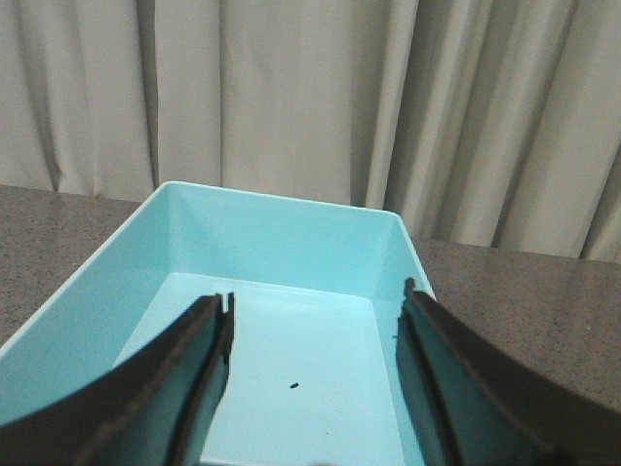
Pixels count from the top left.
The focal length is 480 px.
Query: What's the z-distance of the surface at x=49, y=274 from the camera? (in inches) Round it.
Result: 19 in.
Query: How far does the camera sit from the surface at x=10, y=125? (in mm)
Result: 637 mm.
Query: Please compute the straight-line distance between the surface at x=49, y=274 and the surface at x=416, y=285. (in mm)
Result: 363 mm.
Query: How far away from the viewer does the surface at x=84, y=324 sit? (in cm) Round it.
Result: 32 cm.
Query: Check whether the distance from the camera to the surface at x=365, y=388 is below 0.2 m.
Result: No.
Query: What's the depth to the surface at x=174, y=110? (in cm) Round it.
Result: 62 cm.
